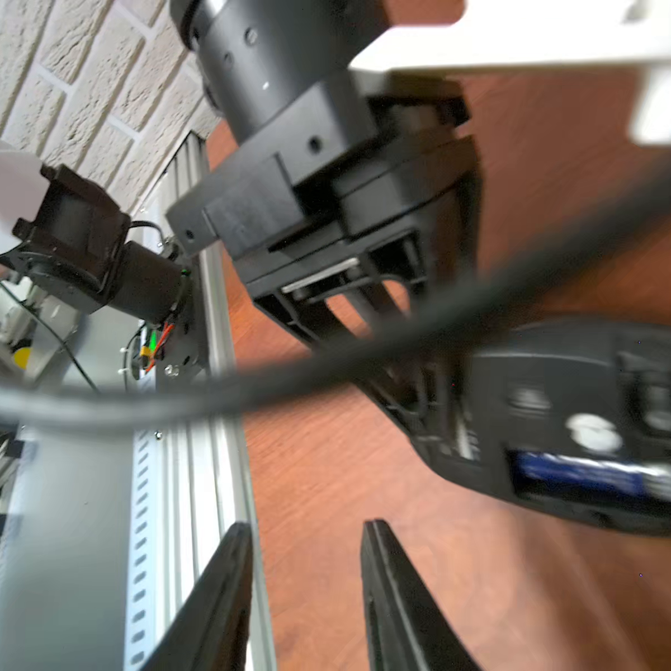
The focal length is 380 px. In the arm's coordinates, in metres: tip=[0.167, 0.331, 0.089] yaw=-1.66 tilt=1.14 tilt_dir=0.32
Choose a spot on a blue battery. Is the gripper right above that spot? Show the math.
Blue battery: at (644, 481)
Where the gripper would land: (451, 553)
Gap right in the picture ≈ 0.067 m
Gap up in the picture ≈ 0.015 m
Picture right, in the arm's axes = (cos(yaw), sin(yaw)) = (cos(-1.66), sin(-1.66)) = (-0.089, -0.996)
Picture up, in the arm's axes = (-sin(yaw), cos(yaw)) = (0.996, -0.089)
Move = gap right × picture right + gap up × picture up = 0.067 × (-0.089, -0.996) + 0.015 × (0.996, -0.089) = (0.009, -0.068) m
Target = tip + move = (0.167, 0.331) + (0.009, -0.068) = (0.176, 0.263) m
Length of the move = √(0.009² + (-0.068)²) = 0.069 m
Lined up (within 0.02 m)? 0.069 ≥ 0.02, so no
